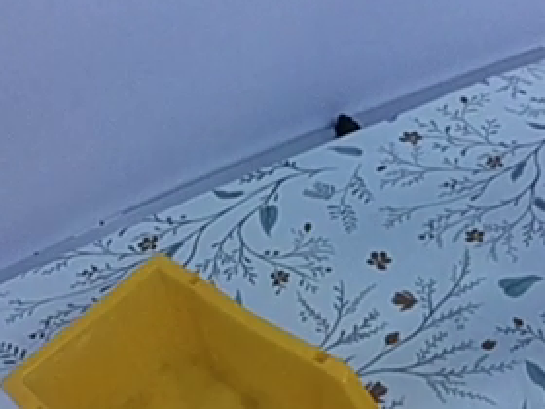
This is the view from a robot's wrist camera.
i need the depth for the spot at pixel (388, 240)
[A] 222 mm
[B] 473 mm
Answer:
[B]
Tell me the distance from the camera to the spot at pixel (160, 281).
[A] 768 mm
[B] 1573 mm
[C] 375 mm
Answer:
[C]
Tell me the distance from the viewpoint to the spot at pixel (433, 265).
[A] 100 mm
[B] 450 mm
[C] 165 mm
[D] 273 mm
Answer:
[B]
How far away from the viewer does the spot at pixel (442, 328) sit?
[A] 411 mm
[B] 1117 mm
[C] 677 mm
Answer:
[A]
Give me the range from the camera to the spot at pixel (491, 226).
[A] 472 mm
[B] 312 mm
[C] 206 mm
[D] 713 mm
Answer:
[A]
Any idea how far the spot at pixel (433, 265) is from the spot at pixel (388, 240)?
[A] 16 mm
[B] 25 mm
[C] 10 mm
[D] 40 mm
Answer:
[D]
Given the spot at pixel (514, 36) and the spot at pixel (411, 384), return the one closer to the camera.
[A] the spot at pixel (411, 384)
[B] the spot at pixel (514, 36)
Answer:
[A]
